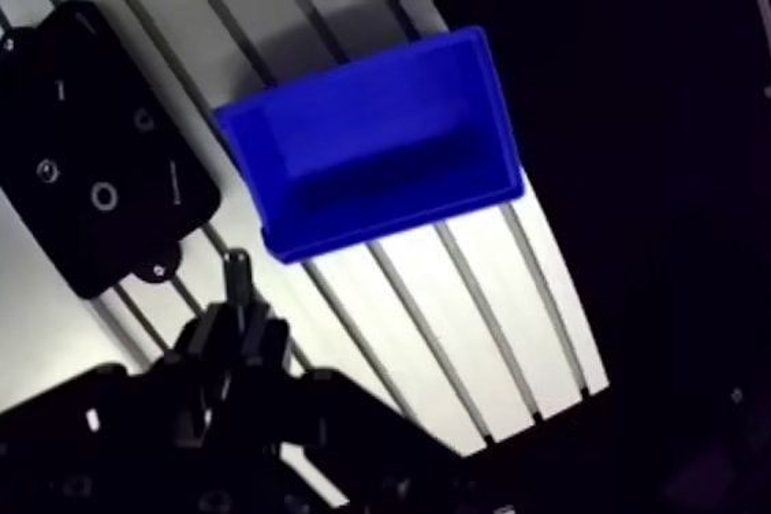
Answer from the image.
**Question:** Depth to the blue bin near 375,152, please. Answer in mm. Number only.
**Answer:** 358

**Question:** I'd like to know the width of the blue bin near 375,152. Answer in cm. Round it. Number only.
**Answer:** 10

